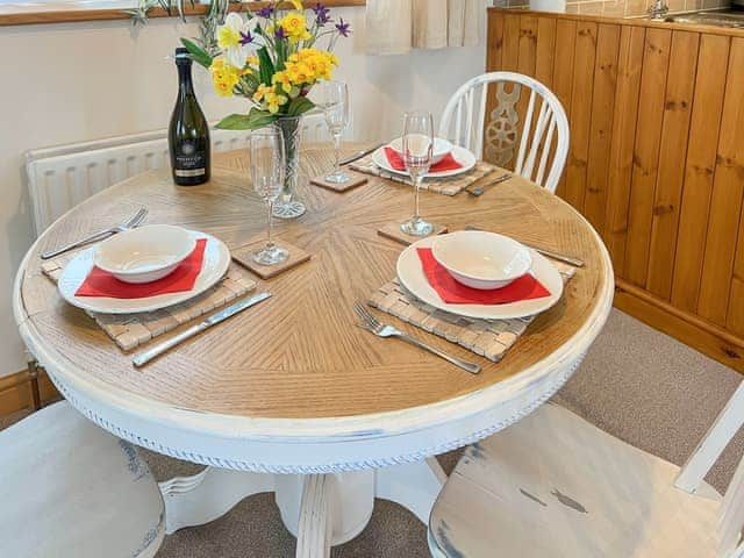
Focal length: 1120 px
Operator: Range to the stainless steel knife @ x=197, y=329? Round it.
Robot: 64 inches.
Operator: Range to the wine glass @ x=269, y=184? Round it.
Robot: 70 inches.
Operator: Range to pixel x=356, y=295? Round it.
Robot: 68 inches.
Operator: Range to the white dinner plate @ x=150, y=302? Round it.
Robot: 65 inches.
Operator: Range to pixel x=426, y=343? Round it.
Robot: 63 inches.
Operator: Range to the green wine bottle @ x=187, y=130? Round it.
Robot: 85 inches.
